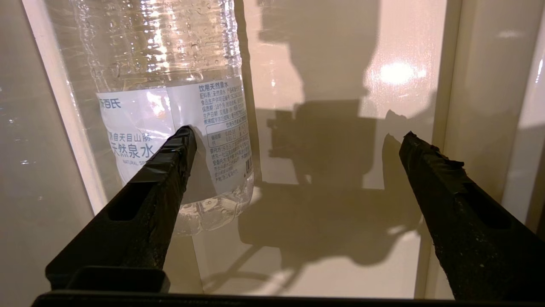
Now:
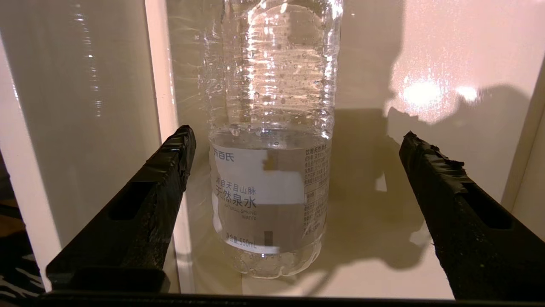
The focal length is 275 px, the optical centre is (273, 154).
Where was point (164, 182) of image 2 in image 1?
on the gripper
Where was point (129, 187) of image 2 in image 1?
on the gripper
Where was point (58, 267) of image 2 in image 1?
on the gripper
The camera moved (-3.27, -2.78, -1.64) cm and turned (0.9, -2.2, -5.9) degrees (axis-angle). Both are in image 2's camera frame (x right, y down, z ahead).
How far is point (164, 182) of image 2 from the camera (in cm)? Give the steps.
Match in image 1: it moves with the camera, so can't triangulate
Estimated depth ≈ 9.1 cm
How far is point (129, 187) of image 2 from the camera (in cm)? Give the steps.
Match in image 1: it moves with the camera, so can't triangulate
Estimated depth ≈ 8.7 cm
